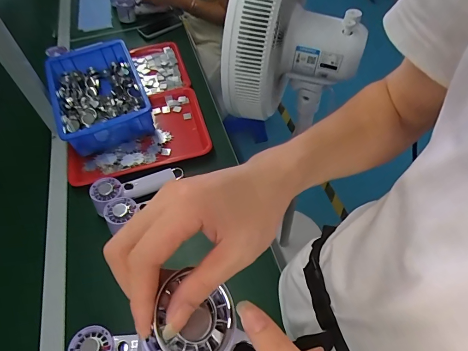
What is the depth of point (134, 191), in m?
0.68
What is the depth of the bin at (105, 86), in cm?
82.9
